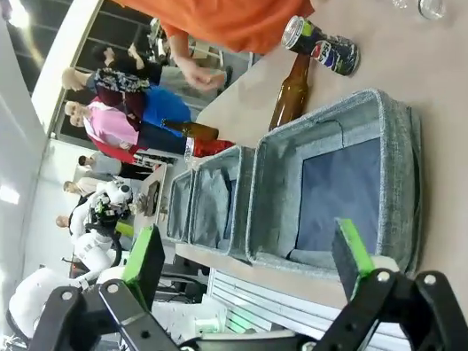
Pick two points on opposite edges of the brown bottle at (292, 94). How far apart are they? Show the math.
Actual span ≈ 5.1 cm
Edge pixels: (280, 91), (305, 98)
Span in the image = sqrt((305 - 280)^2 + (98 - 91)^2) = 26 px
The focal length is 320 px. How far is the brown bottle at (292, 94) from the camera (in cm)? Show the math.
Depth = focal length * actual span / span in the image = 320 * 5.1 / 26 = 62.8 cm
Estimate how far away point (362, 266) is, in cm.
10.0
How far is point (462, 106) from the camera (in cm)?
31.6
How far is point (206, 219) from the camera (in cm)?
83.2
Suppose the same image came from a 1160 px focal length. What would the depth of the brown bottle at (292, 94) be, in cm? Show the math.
Depth = focal length * actual span / span in the image = 1160 * 5.1 / 26 = 227.5 cm
